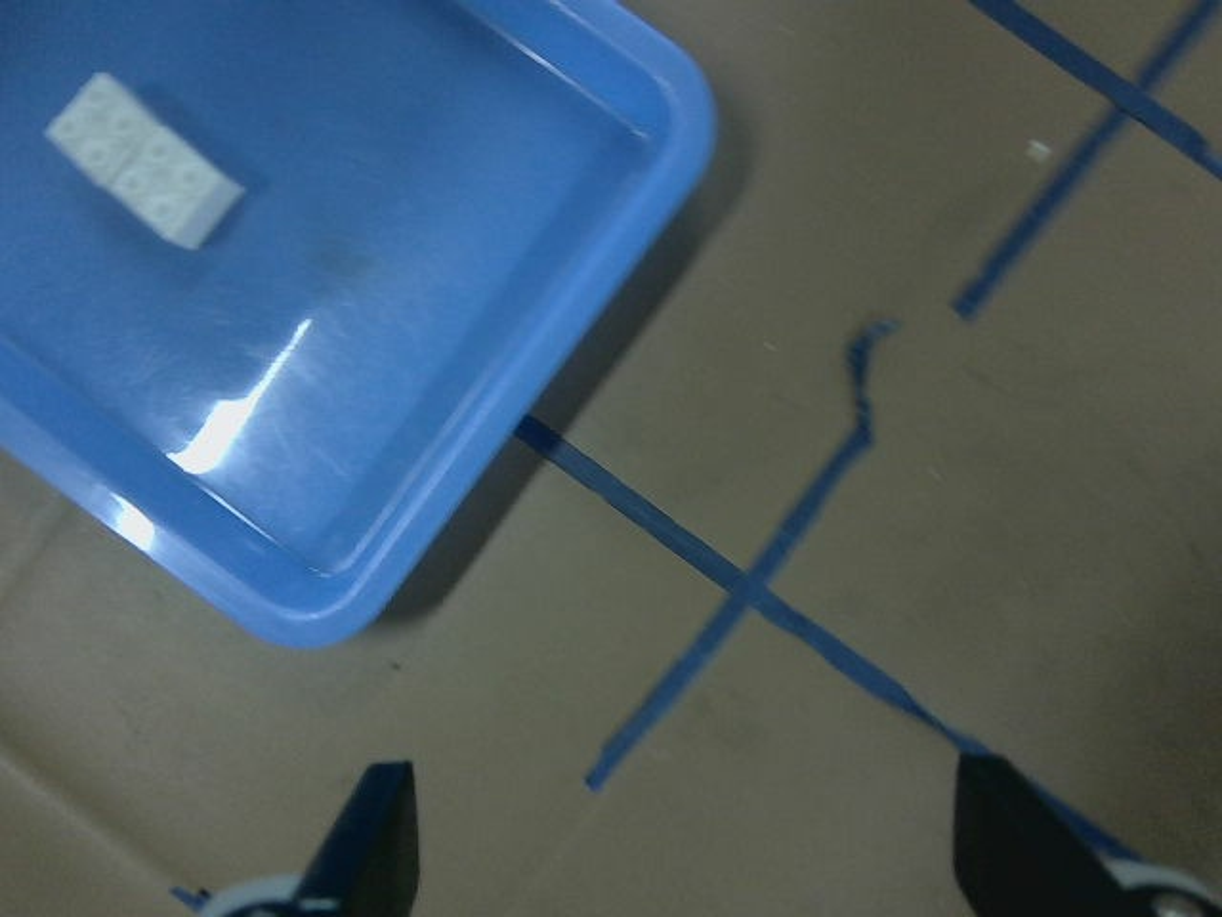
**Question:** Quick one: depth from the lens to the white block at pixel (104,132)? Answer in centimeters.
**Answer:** 35.0

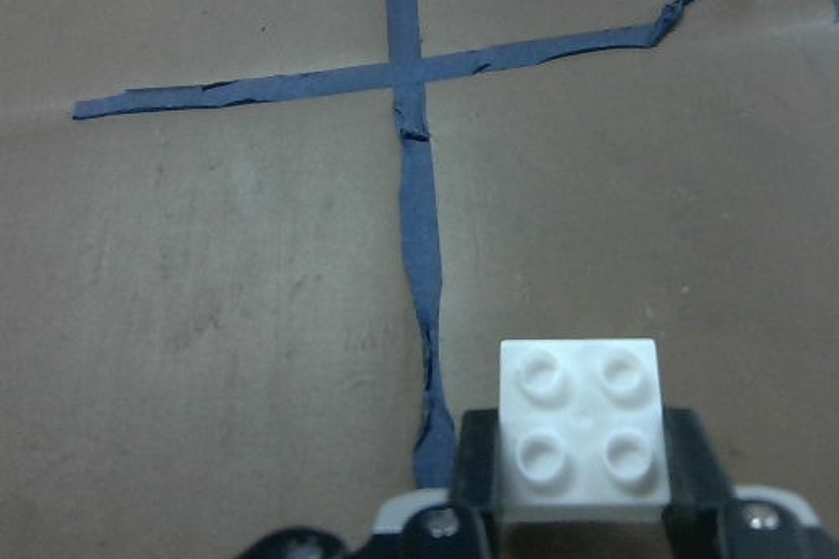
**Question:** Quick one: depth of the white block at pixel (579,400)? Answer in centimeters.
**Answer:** 14.2

